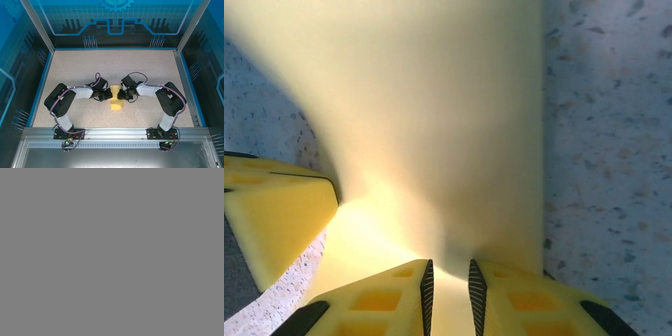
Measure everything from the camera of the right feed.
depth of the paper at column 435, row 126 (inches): 3.3
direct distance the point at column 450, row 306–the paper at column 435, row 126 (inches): 2.7
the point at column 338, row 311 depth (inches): 2.3
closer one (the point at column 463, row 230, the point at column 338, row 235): point at column 463, row 230
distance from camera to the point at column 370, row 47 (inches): 3.4
